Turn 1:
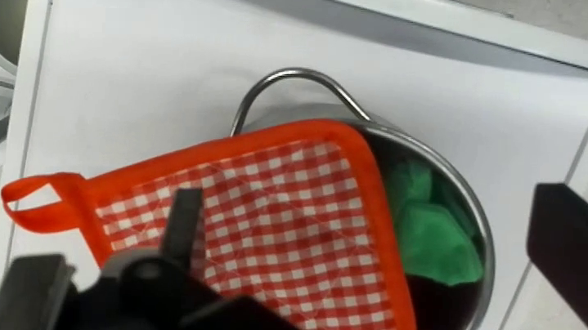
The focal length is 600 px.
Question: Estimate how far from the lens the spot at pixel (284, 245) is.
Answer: 22.7 centimetres.

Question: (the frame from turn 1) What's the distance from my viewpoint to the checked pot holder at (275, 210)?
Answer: I'd say 22.1 centimetres.

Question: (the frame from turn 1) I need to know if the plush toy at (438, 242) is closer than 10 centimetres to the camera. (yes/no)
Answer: No

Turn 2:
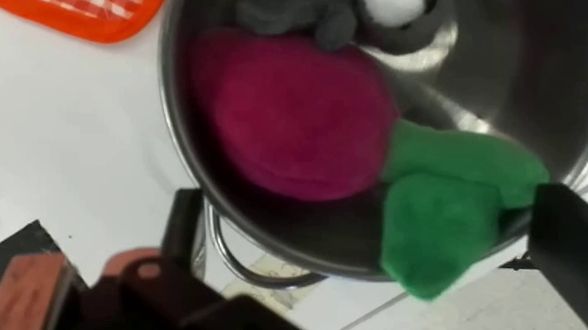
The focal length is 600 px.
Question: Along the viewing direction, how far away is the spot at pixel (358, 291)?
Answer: 24.6 centimetres.

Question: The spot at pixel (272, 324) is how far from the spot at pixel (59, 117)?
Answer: 15.9 centimetres

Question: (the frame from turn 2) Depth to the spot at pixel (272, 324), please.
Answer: Estimated at 9.1 centimetres.

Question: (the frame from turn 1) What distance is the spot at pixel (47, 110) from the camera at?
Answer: Estimated at 26.7 centimetres.

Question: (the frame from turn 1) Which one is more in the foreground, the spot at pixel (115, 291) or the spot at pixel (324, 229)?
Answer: The spot at pixel (115, 291) is closest.

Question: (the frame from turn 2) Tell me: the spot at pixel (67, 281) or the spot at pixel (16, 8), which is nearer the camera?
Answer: Closer: the spot at pixel (67, 281)

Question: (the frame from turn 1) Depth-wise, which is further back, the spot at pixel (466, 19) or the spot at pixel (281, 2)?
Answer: The farther one is the spot at pixel (281, 2).

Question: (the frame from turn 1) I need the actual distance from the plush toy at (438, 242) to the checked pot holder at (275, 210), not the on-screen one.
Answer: Around 6.1 centimetres, point to point.

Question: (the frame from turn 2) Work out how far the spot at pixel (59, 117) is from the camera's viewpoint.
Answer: Around 22.0 centimetres.

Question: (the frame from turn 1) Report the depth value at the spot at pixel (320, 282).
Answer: About 23.0 centimetres from the camera.

